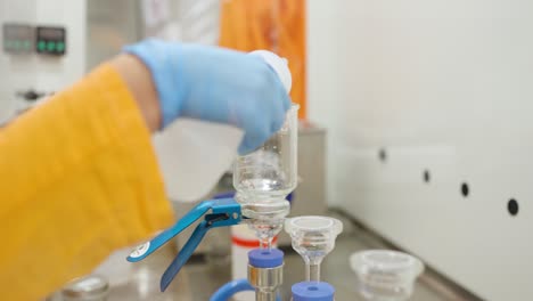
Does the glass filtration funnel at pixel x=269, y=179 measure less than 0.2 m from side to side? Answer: Yes
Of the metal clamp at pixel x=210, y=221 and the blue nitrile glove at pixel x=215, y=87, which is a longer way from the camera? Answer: The metal clamp
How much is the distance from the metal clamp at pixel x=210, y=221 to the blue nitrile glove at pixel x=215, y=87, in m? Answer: 0.260 m
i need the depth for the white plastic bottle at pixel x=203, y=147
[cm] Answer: 70.2 cm
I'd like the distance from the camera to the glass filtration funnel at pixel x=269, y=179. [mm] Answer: 883 mm
